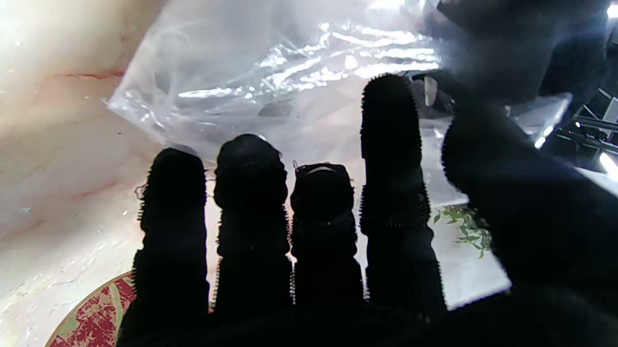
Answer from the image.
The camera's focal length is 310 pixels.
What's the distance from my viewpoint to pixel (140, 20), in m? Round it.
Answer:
0.18 metres.
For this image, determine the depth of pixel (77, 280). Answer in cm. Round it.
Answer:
Its depth is about 20 centimetres.
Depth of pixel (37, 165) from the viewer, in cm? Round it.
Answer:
The camera is 16 centimetres from pixel (37, 165).
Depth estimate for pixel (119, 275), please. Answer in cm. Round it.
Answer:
About 22 centimetres from the camera.
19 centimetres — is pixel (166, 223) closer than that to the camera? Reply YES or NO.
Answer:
YES
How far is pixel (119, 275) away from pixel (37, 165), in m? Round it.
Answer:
About 0.10 metres, straight-line.
